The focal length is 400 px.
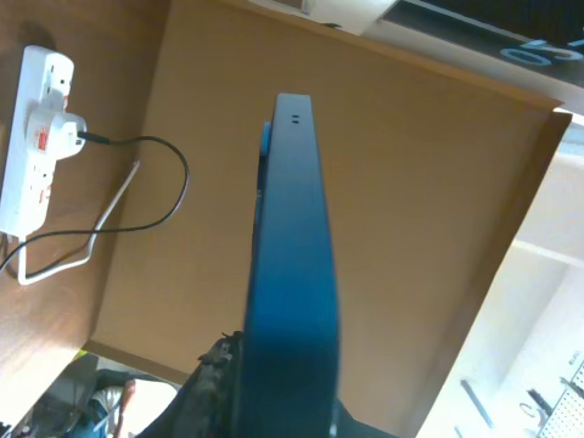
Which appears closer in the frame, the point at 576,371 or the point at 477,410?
the point at 576,371

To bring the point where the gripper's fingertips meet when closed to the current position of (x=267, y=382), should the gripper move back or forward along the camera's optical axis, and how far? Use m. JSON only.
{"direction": "back", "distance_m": 0.037}

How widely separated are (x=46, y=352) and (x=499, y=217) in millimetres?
907

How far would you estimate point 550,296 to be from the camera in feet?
7.833

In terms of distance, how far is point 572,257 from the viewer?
223.5 cm

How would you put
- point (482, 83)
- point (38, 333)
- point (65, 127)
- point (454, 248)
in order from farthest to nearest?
1. point (454, 248)
2. point (482, 83)
3. point (38, 333)
4. point (65, 127)

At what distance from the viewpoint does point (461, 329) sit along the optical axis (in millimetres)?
887

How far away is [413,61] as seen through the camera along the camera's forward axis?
30.58 inches

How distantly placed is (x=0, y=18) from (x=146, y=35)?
369 millimetres

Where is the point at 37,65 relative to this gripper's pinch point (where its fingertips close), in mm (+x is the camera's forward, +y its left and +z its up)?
(286, 251, 190)

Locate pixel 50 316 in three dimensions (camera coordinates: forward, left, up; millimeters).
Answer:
(637, 408, -166)

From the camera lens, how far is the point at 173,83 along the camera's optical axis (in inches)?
30.82

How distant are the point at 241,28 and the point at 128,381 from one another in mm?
2451

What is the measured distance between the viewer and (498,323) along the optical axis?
8.043ft

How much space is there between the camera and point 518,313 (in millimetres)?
2425

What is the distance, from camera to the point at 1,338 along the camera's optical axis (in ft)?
1.654

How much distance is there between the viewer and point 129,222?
84.8 cm

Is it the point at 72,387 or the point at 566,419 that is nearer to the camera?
the point at 566,419

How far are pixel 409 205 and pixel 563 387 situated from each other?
196.9cm

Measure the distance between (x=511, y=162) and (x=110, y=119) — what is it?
0.764 m

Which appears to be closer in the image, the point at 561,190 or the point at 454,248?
the point at 454,248

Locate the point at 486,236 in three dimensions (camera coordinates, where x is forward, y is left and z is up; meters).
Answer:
(0.846, -0.401, -0.037)

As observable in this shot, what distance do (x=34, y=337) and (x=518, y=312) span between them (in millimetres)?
2557

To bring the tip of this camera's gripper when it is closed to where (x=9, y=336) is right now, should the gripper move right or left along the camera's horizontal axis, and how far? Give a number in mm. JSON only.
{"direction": "left", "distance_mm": 387}

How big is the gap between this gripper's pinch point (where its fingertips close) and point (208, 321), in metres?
0.845

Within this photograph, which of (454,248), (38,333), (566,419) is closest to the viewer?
(38,333)

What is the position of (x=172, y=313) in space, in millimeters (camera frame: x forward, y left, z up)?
(893, 277, -217)
